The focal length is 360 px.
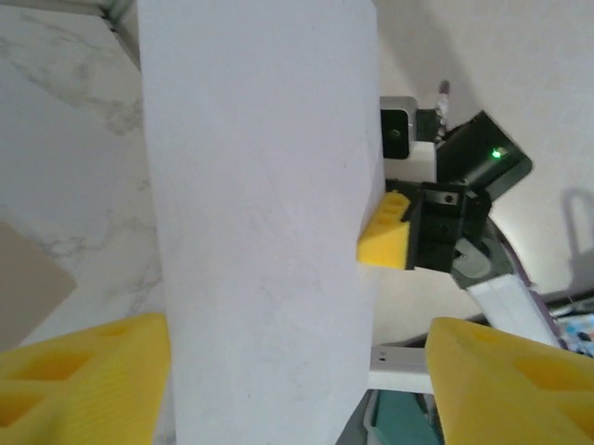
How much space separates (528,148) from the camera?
647 mm

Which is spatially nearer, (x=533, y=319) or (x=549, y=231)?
(x=533, y=319)

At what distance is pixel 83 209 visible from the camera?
50.5 centimetres

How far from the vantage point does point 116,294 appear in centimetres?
48.7

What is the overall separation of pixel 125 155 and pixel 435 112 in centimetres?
52.2

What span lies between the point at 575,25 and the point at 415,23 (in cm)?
24.0

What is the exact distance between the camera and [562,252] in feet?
2.293

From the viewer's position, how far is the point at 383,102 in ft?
0.899

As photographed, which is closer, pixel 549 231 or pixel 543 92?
pixel 543 92

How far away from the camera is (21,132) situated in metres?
0.484

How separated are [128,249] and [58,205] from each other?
0.108 metres

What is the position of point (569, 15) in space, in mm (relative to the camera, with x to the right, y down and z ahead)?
(424, -319, 560)

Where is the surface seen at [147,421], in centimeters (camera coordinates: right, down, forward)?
(-3.4, 4.6, 8.3)

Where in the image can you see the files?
[260, 233]

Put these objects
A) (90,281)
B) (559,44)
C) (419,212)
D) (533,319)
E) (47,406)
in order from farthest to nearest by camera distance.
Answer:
(559,44), (90,281), (533,319), (419,212), (47,406)

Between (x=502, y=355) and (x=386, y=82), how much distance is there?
26.61 inches

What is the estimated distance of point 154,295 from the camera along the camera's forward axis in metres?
0.532

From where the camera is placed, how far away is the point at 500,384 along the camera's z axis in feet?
0.202
